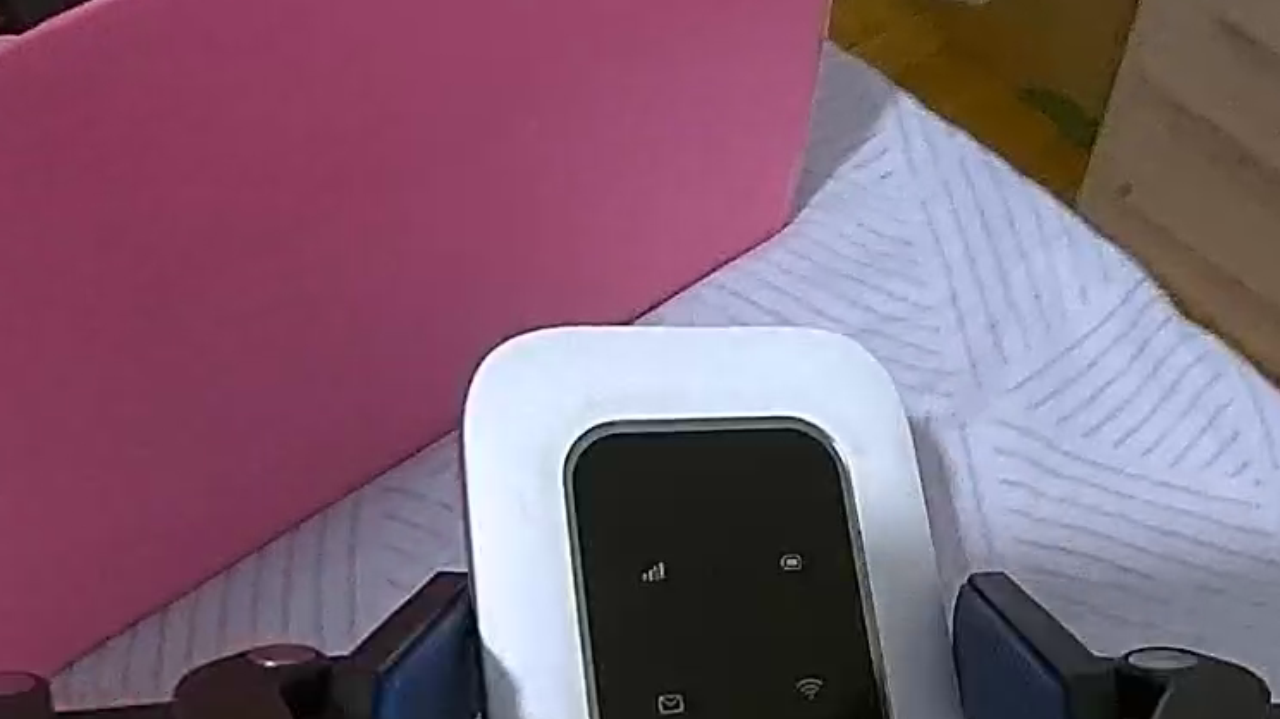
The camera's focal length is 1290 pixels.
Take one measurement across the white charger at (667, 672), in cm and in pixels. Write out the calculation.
Real span ≈ 4.5 cm
Opposite edges: (486, 690), (948, 645)
Span in pixels = sqrt((948 - 486)^2 + (690 - 645)^2) = 464 px
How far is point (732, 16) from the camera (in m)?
0.21
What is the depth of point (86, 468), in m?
0.17
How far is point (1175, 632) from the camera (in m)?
0.21
